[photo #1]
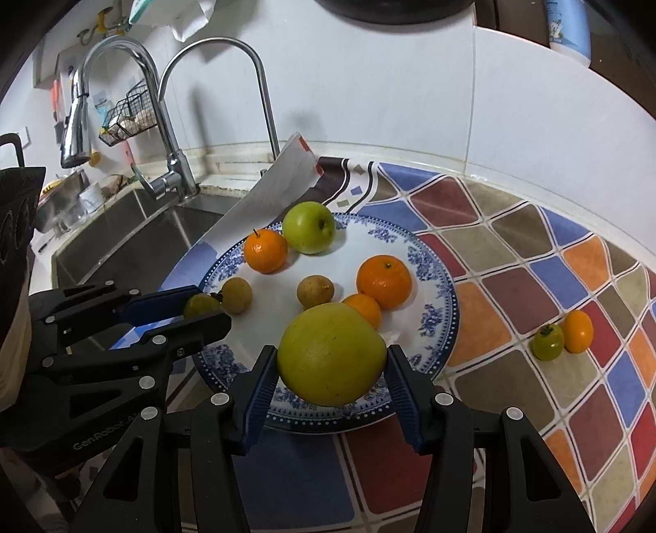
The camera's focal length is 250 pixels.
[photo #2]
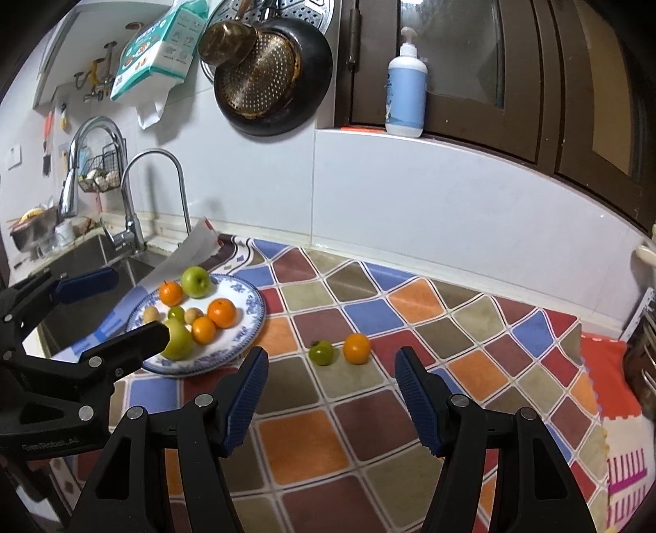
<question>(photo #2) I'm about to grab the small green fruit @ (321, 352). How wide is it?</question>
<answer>Around 0.031 m.</answer>
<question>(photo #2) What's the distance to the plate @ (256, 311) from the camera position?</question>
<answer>Around 0.336 m.</answer>
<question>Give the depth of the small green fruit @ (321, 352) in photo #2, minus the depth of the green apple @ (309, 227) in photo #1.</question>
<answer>0.056 m.</answer>
